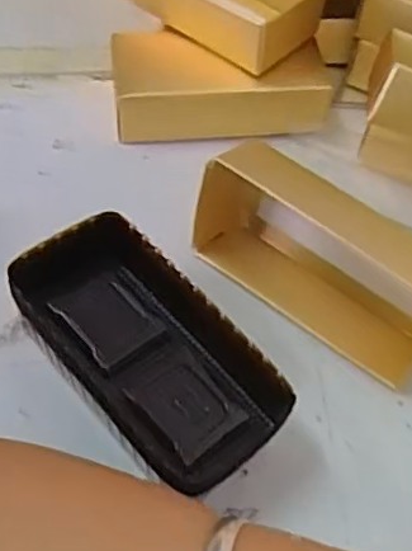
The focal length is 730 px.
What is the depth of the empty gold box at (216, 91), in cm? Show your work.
Edges: (113, 92), (335, 83)
True size ≈ 12.4 cm
Size in pixels = √((335 − 113)² + (92 − 83)²) = 222 px
Distance = focal length × true size / size in pixels = 730 × 12.4 / 222 = 40.8 cm
